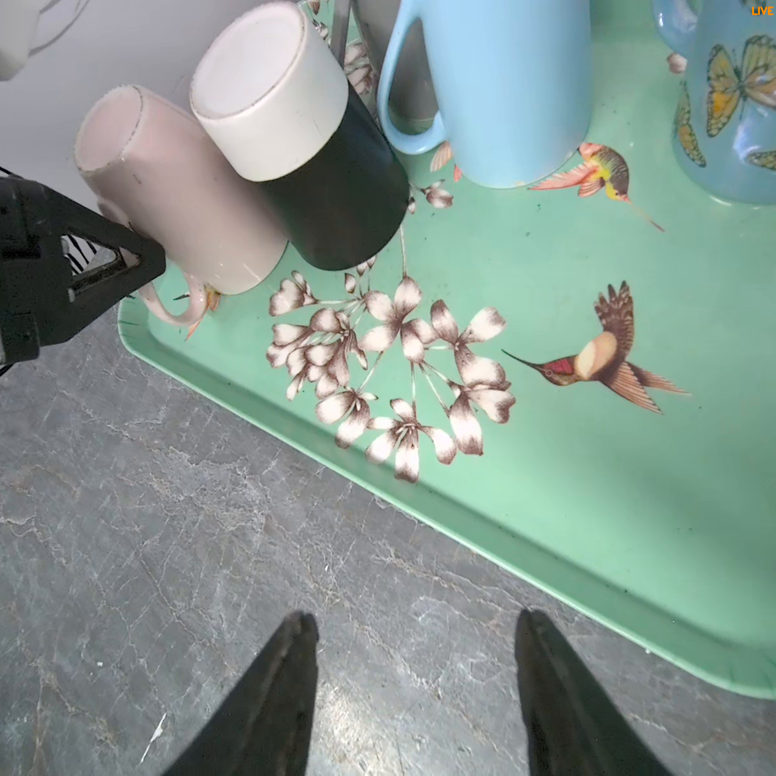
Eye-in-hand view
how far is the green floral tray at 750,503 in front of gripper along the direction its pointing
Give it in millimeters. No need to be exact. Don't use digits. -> Seventy-four millimetres
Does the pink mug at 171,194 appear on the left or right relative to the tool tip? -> Left
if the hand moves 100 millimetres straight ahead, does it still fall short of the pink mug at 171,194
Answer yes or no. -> Yes
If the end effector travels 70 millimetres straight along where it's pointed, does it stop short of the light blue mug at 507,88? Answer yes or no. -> Yes
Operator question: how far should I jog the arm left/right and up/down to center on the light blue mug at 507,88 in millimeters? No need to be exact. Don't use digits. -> Right by forty-seven millimetres, up by one hundred thirteen millimetres
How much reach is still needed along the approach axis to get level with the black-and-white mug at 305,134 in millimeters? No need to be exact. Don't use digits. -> One hundred seventy-six millimetres
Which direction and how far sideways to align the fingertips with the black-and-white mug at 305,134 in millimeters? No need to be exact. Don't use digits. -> Left by fifty millimetres
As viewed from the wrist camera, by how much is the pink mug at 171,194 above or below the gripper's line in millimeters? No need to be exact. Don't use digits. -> Up by sixty-seven millimetres
